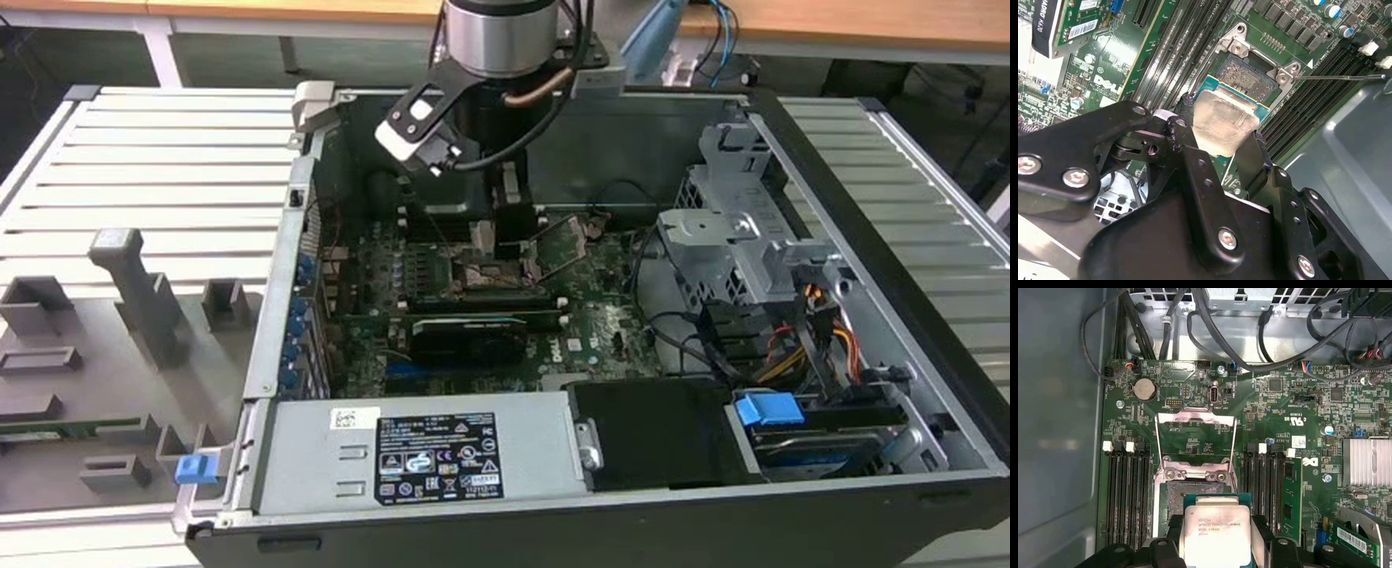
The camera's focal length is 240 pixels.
distance pixel (1145, 457) to the cpu cover @ (1194, 414)	6.0 cm
the cpu cover @ (1194, 414) distance from lens	22.2 cm
pixel (1094, 469) depth value	21.5 cm
front-most of pixel (1078, 475), pixel (1361, 413)	pixel (1078, 475)
camera range to pixel (1112, 419)	22.5 cm
camera depth of pixel (1145, 457)	21.8 cm
